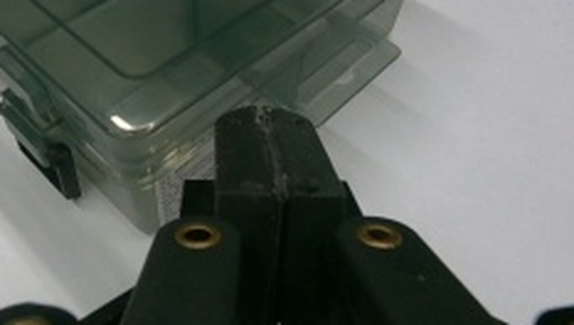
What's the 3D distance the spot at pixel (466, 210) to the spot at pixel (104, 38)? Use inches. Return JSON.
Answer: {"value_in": 4.6}
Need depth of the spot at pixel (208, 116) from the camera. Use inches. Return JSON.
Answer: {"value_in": 5.2}
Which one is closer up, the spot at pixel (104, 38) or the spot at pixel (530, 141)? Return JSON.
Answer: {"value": "spot at pixel (104, 38)"}
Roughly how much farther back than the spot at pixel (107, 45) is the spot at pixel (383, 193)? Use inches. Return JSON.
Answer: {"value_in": 1.6}
